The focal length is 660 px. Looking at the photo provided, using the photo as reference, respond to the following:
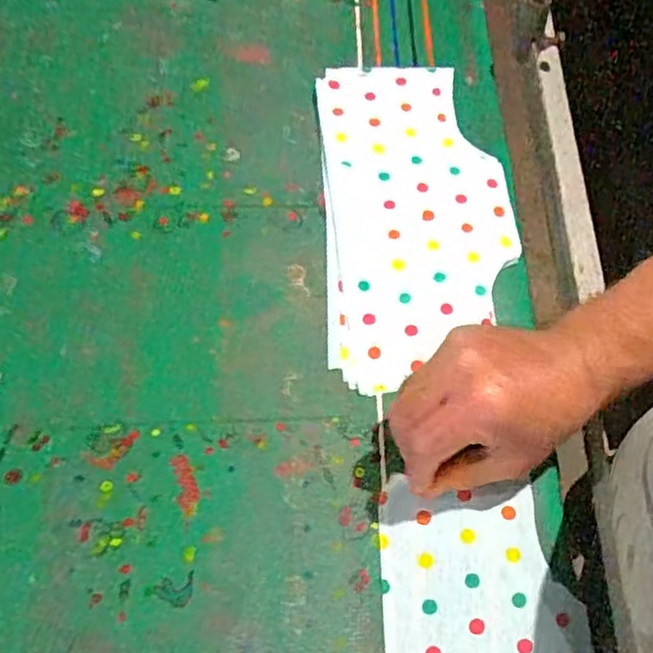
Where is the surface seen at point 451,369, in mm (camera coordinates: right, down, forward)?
(72, 25, 369)

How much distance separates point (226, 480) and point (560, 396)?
220mm

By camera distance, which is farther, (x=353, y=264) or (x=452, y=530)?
(x=353, y=264)

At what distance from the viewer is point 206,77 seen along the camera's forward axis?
2.053ft

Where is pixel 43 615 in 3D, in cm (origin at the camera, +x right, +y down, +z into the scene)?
(-16.6, 17.5, 41.2)

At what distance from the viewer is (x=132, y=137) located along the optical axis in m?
0.59

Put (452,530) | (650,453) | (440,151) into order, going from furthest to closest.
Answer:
(440,151) > (452,530) > (650,453)

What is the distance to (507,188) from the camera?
0.54 m

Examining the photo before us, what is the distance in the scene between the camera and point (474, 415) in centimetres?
35.8

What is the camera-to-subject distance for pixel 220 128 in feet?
1.94

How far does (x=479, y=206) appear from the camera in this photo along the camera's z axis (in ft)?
1.72

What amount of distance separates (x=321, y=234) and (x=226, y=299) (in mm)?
89

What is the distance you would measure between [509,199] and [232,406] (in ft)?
0.89

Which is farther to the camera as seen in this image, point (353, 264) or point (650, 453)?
point (353, 264)

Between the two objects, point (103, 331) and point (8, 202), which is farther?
point (8, 202)

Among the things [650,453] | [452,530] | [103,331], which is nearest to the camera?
[650,453]

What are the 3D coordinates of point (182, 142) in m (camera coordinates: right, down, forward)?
(-0.109, -0.144, 0.586)

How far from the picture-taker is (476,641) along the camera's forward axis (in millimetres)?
373

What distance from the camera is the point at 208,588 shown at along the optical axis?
406 mm

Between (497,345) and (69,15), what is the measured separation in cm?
51.1

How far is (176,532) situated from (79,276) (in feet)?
0.69

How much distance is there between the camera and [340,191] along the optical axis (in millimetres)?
545

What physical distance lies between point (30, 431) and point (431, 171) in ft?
1.14
